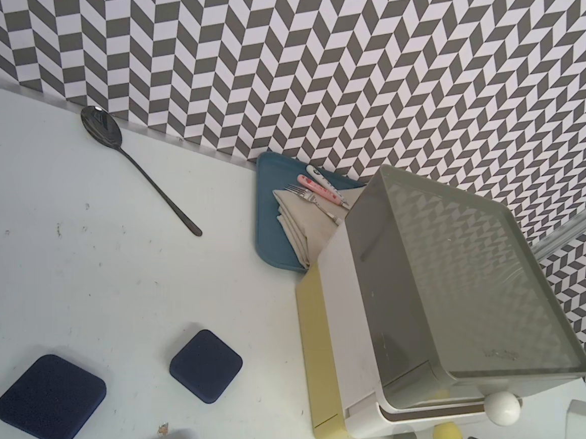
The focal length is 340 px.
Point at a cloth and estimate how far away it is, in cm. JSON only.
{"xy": [308, 228], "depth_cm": 50.4}
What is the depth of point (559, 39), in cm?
49.1
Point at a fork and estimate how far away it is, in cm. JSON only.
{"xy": [298, 190], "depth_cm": 55.5}
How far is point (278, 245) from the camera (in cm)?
49.0
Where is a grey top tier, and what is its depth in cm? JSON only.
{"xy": [469, 326], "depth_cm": 28.2}
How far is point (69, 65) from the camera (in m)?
0.42
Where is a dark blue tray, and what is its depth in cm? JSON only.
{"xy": [278, 169], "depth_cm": 56.8}
